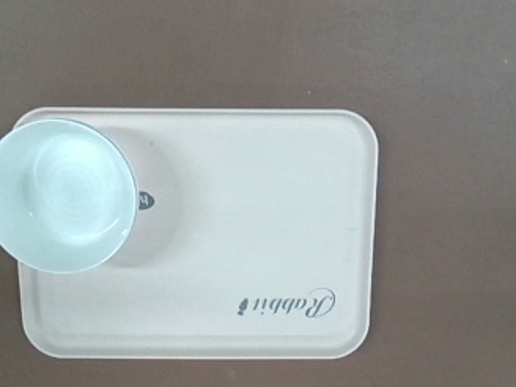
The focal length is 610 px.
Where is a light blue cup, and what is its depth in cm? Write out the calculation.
Pixel: (57, 191)
Opposite edges: (58, 120), (58, 272)
Size in the image = 272 - 120 = 152 px
Physical size ≈ 11.9 cm
Depth = focal length * physical size / size in the image = 610 * 11.9 / 152 = 47.8 cm
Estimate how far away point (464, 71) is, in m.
0.51
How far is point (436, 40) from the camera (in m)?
0.50
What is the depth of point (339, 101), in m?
0.51
